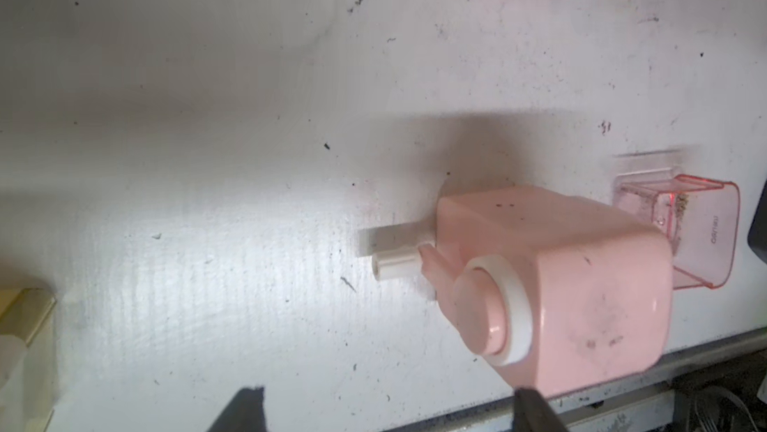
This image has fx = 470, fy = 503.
The sideways correction needed to align the end effector with the tray at 685,230 is 0.168 metres to the right.
The distance from the camera to the tray at 685,230 comes out to 0.266 metres.
